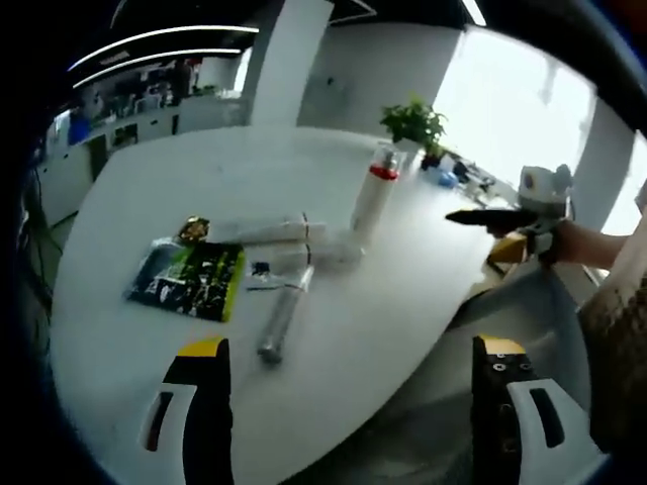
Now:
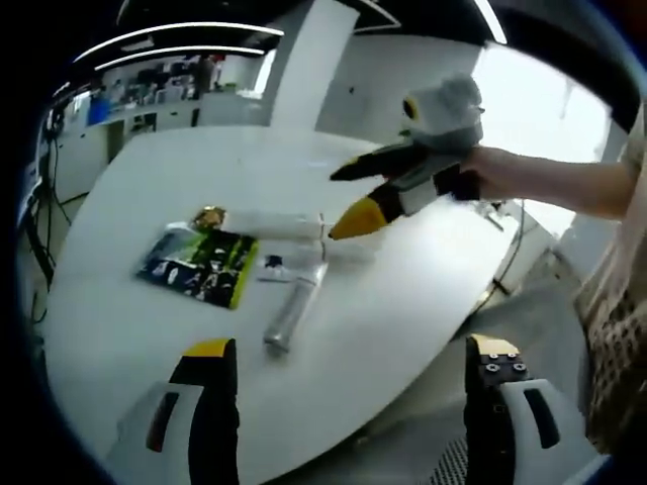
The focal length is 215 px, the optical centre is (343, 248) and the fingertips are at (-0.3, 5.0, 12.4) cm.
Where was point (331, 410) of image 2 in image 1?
[328, 414]
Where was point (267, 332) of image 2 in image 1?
[259, 343]
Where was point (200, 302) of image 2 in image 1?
[193, 318]
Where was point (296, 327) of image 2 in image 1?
[287, 335]
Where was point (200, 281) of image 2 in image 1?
[191, 296]
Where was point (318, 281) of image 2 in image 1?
[305, 285]
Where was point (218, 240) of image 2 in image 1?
[205, 253]
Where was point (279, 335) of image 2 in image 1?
[271, 345]
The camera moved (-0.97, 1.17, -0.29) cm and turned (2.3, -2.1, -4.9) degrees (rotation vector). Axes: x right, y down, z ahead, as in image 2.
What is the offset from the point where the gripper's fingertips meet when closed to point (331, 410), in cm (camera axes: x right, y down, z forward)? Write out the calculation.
Match in image 1: (328, 414)
Lens distortion: too large to triangulate
Depth ≈ 15.0 cm
Right of the camera ≈ -1.1 cm
Down from the camera ≈ 14.3 cm
From the fingertips = (right, down, depth) − fingertips = (-1.1, 14.3, 15.0) − (-0.3, 5.0, 12.4) = (-0.8, 9.3, 2.6) cm
Between the fingers? no
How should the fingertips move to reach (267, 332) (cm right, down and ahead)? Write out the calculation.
Match in image 1: (259, 343)
Lens distortion: too large to triangulate
Depth ≈ 16.9 cm
Right of the camera ≈ -6.7 cm
Down from the camera ≈ 7.4 cm
From the fingertips = (right, down, depth) − fingertips = (-6.7, 7.4, 16.9) − (-0.3, 5.0, 12.4) = (-6.4, 2.4, 4.5) cm
Between the fingers? no
